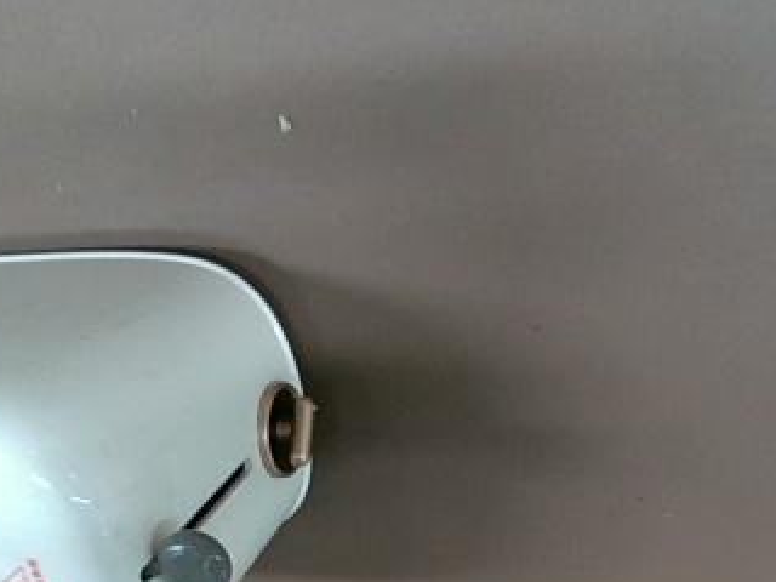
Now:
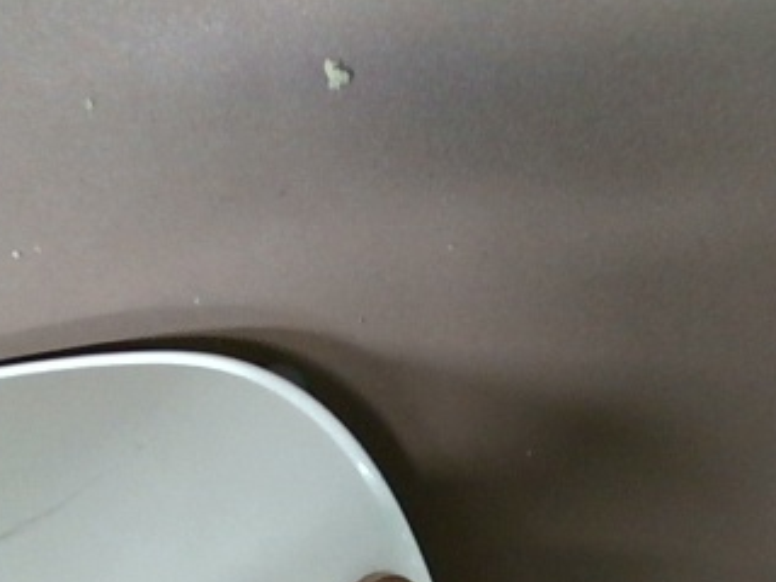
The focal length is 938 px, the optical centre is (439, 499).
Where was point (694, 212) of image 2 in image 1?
[450, 214]
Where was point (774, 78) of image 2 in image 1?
[487, 161]
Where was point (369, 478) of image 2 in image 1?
[277, 333]
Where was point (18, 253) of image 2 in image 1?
[60, 186]
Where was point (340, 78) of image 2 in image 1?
[286, 125]
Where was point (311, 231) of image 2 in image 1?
[257, 198]
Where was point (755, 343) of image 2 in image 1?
[474, 279]
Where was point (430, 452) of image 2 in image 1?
[307, 326]
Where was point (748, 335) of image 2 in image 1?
[471, 275]
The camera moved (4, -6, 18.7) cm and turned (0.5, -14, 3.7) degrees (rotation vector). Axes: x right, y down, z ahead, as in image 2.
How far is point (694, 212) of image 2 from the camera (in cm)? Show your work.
In image 1: (450, 214)
Lens distortion: small
Corrected for the turn = (450, 214) rotated by (-0.5, 14, -3.7) degrees = (665, 207)
Shift in x = 665 − 694 = -29 px
Pixels from centre = 665 − 439 = 226 px
Depth = (focal length × move right − pixels from centre × move ahead) ÷ shift = (938 × 4 − 226 × 18.7) ÷ (-29) = (3752 − 4226.2) ÷ (-29) = -474.2 ÷ (-29) = 16.4 cm
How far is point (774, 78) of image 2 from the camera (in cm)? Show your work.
In image 1: (487, 161)
Lens distortion: small
Corrected for the turn = (487, 161) rotated by (-0.5, 14, -3.7) degrees = (701, 147)
Shift in x = 701 − 774 = -73 px
Pixels from centre = 701 − 439 = 262 px
Depth = (focal length × move right − pixels from centre × move ahead) ÷ shift = (938 × 4 − 262 × 18.7) ÷ (-73) = (3752 − 4899.4) ÷ (-73) = -1147.4 ÷ (-73) = 15.7 cm
